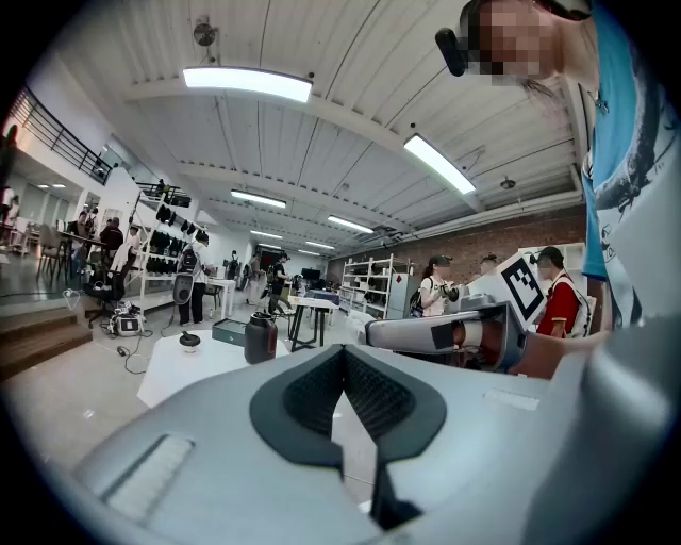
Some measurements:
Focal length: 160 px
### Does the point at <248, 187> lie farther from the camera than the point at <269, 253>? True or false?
False.

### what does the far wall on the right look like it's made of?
Brick

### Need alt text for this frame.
Fisheye view past a gripper's dark jaws into a busy workshop with people, shelves and tables under strip lights.

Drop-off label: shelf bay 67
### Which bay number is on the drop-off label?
The drop-off label says bay 67.

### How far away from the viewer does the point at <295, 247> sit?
5.08 meters.

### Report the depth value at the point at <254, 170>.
2.44 meters.

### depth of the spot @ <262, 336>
0.54 meters.

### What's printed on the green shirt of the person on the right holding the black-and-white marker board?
The shirt by the marker board is red, not green, and I can't make out any print on it.

